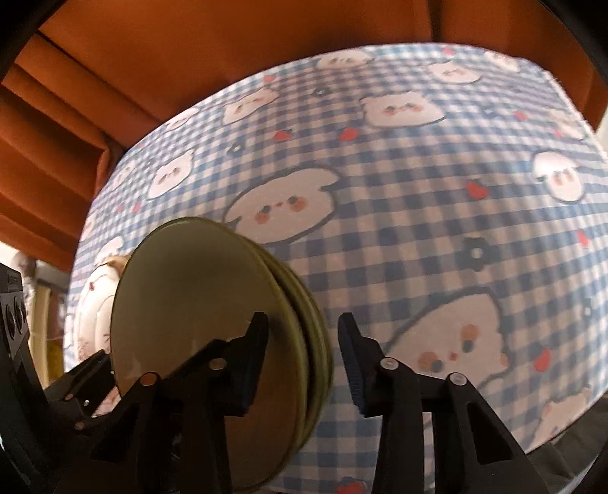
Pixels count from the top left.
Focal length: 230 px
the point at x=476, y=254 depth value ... 14.6 centimetres
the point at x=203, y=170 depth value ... 27.3 centimetres
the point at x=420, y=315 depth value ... 14.8 centimetres
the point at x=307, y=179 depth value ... 21.4 centimetres
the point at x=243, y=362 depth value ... 7.8 centimetres
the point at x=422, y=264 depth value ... 15.9 centimetres
